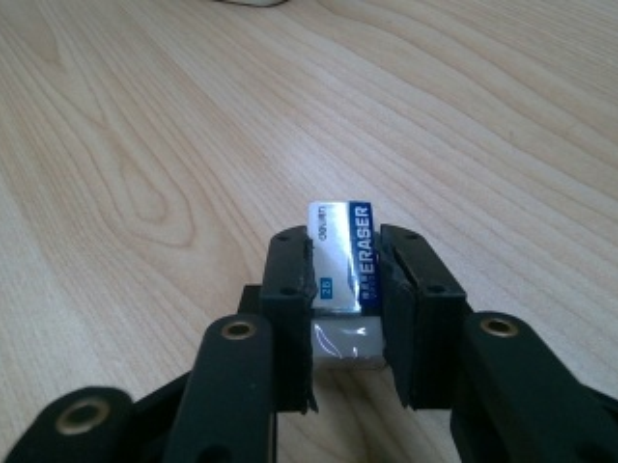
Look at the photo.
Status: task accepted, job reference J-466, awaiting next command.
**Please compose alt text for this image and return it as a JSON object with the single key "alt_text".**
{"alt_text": "A black gripper holding a blue and white wrapped eraser above a light wood-grain surface."}

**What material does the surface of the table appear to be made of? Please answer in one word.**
Wood

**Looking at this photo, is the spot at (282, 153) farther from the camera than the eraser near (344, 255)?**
Yes

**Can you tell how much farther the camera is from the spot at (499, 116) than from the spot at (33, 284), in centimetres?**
2.1 centimetres

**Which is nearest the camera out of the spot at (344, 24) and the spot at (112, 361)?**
The spot at (112, 361)

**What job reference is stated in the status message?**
The job reference stated is J-466.

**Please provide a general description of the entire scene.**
A black two-fingered gripper holds a small wrapped eraser with a blue and white label between its jaws. Beneath it is a light surface with a visible wood grain. Part of another object is just visible at the top edge of the photo.

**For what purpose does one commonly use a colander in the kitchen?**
A colander is commonly used to drain water from foods such as pasta or washed vegetables.

